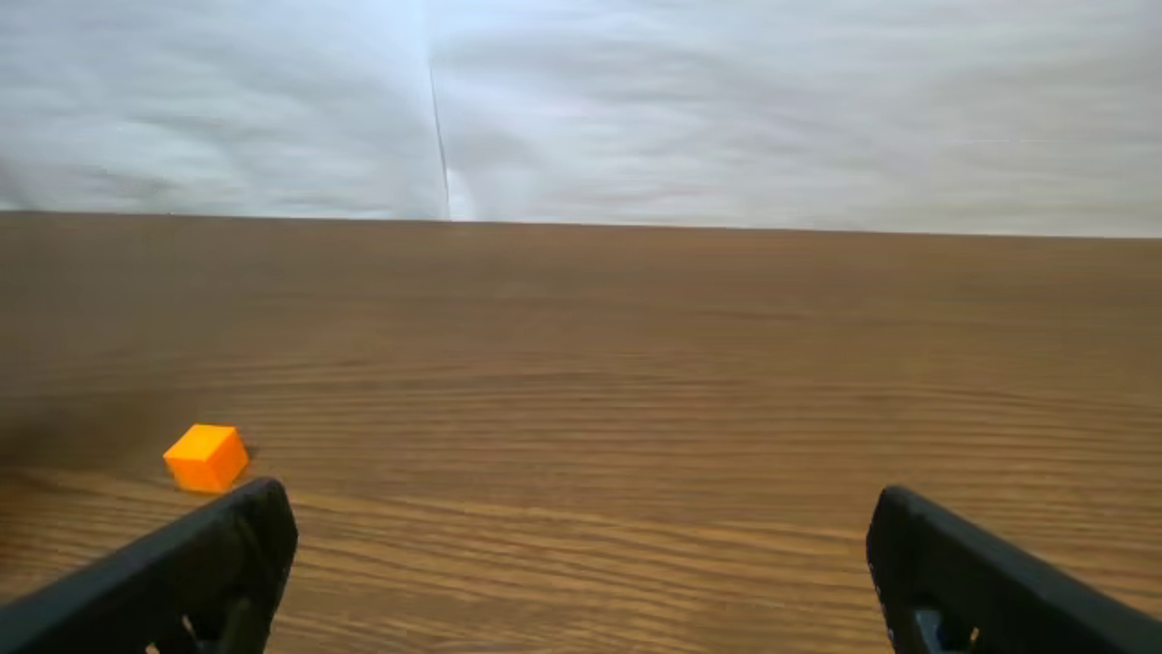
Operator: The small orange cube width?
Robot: approximately 1.6in
